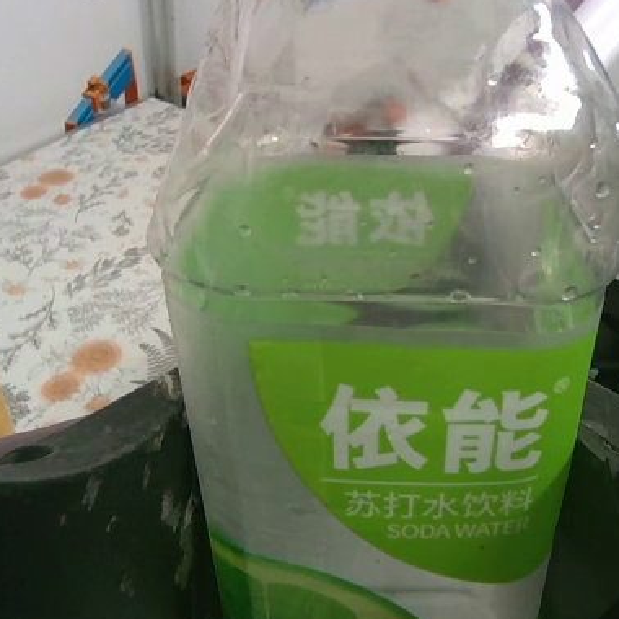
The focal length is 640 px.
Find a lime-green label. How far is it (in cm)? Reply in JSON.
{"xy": [435, 448], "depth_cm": 8.2}
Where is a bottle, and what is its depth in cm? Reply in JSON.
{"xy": [388, 232], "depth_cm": 7.4}
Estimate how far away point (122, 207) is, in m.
0.75
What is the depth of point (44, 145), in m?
0.88
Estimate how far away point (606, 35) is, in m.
0.24
